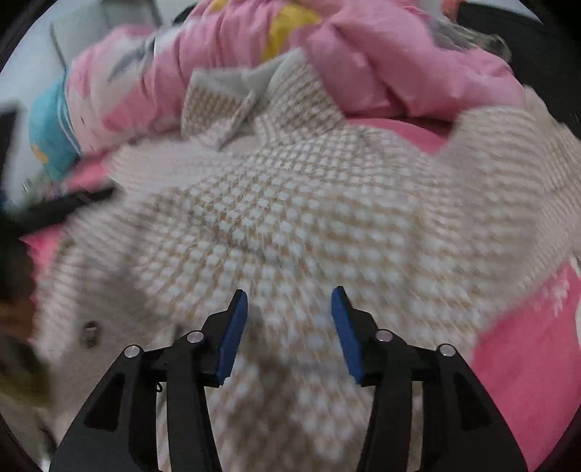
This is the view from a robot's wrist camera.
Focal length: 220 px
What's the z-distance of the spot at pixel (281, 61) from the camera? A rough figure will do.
21 centimetres
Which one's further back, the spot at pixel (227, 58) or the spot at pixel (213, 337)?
the spot at pixel (227, 58)
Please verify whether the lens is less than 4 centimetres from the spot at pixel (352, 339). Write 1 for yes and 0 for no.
0
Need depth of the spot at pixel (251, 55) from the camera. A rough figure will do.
22 centimetres
